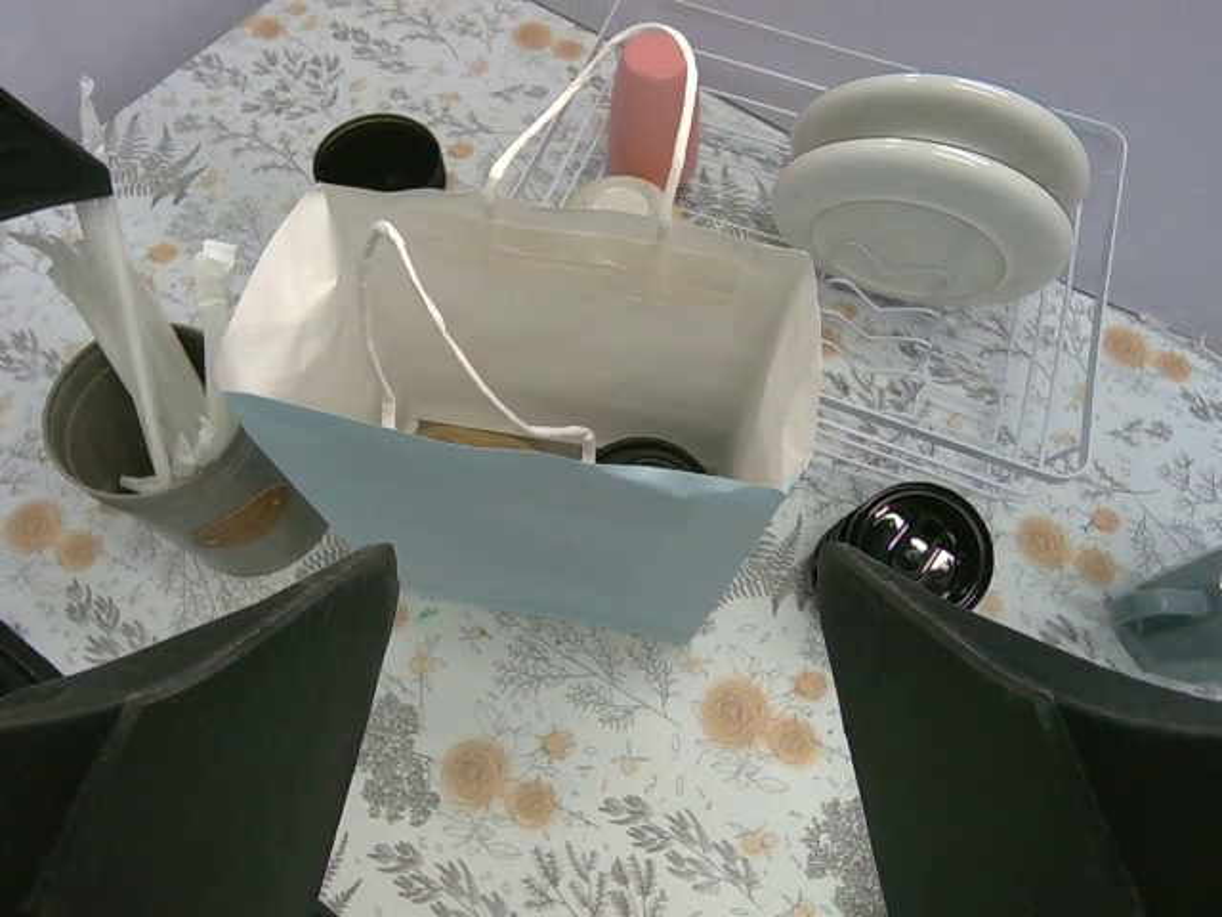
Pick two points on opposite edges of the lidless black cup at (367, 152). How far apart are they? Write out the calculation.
Physical size: about 8.8 cm
Endpoints: (316, 152), (442, 152)
Size in the image = 442 - 316 = 126 px
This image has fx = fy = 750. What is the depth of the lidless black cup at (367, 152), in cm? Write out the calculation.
Depth = focal length * physical size / size in the image = 750 * 8.8 / 126 = 52.4 cm
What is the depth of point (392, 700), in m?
0.488
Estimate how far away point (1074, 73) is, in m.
0.541
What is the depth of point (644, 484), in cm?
27.1
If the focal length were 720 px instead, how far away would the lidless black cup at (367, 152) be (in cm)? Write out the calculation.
Depth = focal length * physical size / size in the image = 720 * 8.8 / 126 = 50.3 cm
